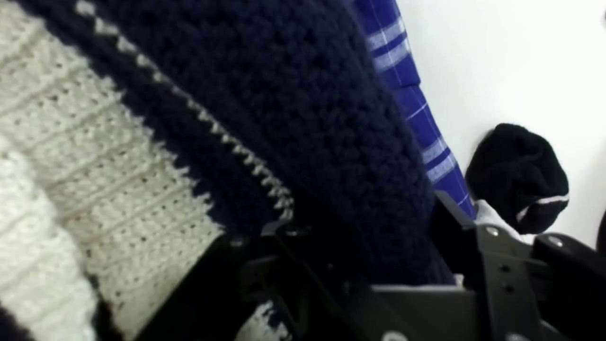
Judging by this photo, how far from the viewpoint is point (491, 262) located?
0.098 metres

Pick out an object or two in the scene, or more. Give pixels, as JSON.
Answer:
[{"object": "navy knit cloth", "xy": [293, 94]}]

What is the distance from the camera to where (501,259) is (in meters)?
0.099

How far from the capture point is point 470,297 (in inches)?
3.67

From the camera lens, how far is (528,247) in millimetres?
122

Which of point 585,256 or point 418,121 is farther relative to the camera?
point 418,121

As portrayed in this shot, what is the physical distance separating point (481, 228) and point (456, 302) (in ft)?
0.154

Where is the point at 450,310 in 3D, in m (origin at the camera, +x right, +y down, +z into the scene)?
(0.036, 0.035, 0.088)

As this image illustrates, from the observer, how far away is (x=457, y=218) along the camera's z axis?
0.139 metres

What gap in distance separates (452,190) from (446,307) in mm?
138

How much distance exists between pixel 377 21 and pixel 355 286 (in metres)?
0.160

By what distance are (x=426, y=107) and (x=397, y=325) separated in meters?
0.171

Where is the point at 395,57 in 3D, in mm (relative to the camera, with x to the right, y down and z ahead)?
(52, -67, 203)

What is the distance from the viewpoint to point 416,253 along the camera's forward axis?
5.24 inches

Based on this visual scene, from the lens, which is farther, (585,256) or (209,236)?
(209,236)

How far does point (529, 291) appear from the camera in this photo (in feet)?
0.287

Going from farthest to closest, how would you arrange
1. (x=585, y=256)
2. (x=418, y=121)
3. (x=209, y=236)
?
1. (x=418, y=121)
2. (x=209, y=236)
3. (x=585, y=256)

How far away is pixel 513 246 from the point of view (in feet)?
0.385
